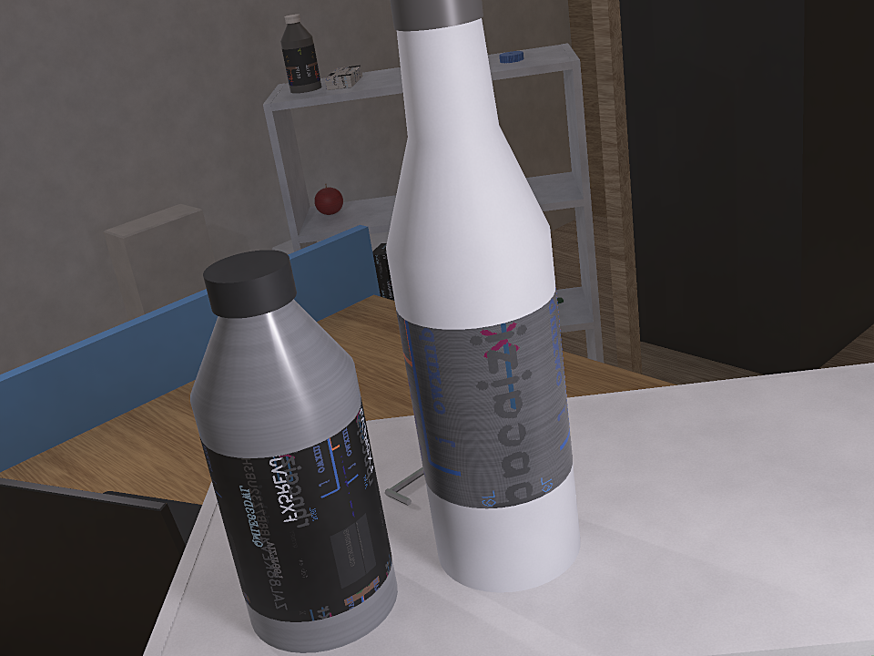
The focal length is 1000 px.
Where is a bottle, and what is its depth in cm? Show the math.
Location: (290, 462)
Edges: (238, 254), (343, 646)
Span in pixels = sqrt((343 - 238)^2 + (646 - 254)^2) = 406 px
Actual span ≈ 15.2 cm
Distance from the camera = focal length * actual span / span in pixels = 1000 * 15.2 / 406 = 37.4 cm
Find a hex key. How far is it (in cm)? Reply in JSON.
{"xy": [401, 486], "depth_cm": 47.1}
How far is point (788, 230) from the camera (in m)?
2.754
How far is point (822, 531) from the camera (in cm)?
40.2
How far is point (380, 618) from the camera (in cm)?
38.8
